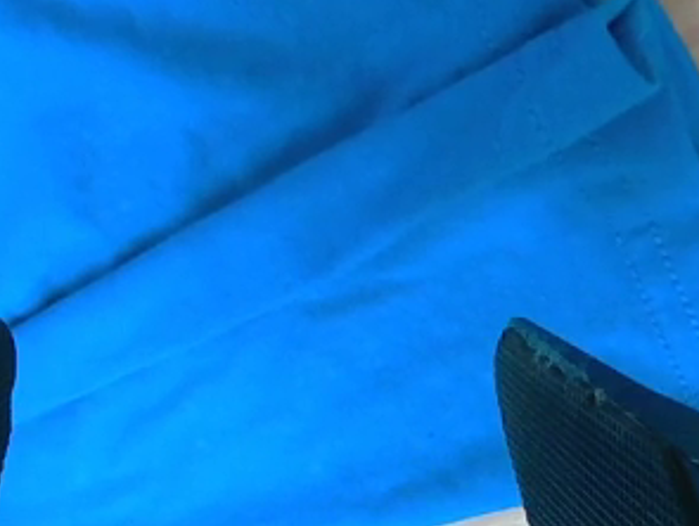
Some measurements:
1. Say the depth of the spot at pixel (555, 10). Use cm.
14.3 centimetres.
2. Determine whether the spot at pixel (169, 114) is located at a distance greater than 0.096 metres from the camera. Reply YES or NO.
YES
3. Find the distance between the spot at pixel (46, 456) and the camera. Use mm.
That's 249 millimetres.
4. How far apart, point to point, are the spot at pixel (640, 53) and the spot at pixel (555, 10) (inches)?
Straight line: 0.7 inches.
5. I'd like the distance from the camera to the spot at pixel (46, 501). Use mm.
It's roughly 260 millimetres from the lens.
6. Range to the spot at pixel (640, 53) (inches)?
Approximately 5.1 inches.
